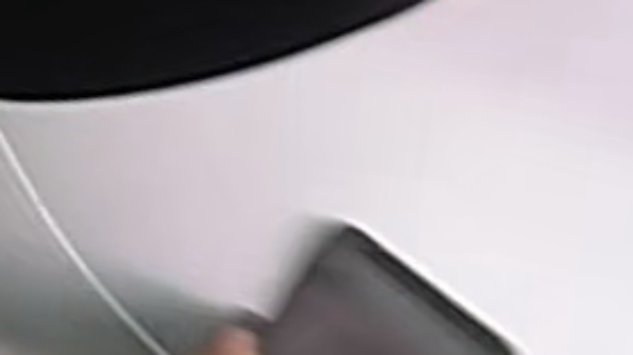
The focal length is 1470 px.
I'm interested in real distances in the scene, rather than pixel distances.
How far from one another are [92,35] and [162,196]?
53mm

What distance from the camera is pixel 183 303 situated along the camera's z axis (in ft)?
1.450

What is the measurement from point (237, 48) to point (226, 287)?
0.265ft

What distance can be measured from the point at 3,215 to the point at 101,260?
0.141 ft

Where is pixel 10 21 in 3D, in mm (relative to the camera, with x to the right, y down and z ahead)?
(-87, -44, 415)

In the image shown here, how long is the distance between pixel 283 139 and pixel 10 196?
117mm

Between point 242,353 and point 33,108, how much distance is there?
0.317 feet

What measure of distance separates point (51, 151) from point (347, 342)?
11.4cm

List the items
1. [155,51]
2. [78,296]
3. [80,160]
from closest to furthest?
[155,51]
[80,160]
[78,296]

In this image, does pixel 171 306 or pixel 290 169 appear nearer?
pixel 290 169

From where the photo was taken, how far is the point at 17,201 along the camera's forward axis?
469 mm

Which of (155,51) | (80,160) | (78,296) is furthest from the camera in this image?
(78,296)

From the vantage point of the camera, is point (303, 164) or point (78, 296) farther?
point (78, 296)

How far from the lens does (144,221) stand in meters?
0.436

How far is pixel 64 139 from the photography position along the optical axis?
1.429ft

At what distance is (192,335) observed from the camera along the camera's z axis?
0.448 metres

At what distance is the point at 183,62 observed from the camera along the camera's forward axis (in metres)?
0.393

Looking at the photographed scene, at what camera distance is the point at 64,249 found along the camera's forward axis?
46.9cm

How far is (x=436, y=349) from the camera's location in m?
0.387

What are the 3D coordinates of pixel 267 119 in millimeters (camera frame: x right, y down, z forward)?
(-13, -16, 397)

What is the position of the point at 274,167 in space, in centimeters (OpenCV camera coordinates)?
(-1.1, -0.3, 39.8)

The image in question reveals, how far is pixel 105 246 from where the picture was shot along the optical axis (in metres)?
0.454

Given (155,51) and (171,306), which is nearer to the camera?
(155,51)
